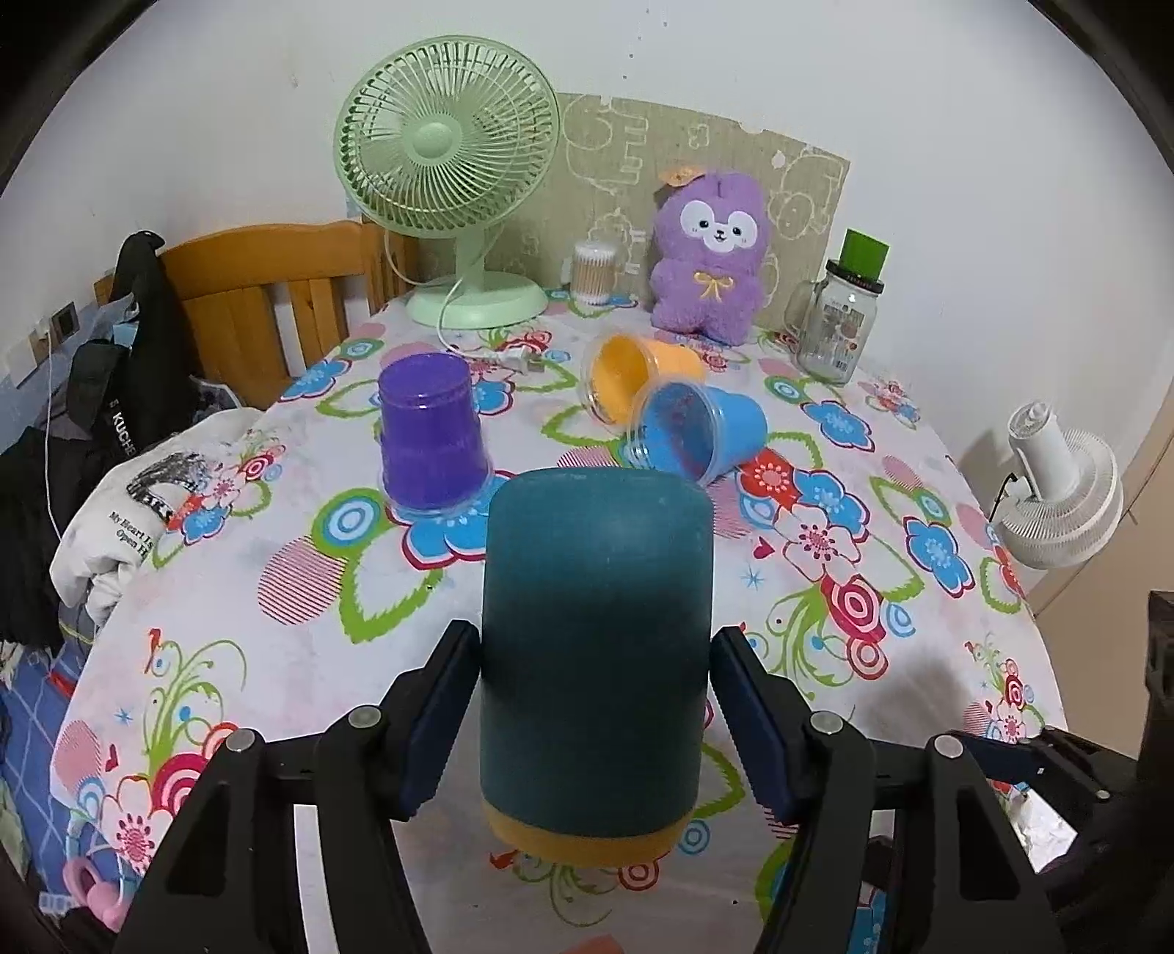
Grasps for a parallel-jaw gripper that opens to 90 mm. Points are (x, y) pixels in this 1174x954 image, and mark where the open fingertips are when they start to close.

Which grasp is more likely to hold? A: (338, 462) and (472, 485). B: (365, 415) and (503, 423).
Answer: B

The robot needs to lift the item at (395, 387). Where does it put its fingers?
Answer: [[366, 434], [494, 412]]

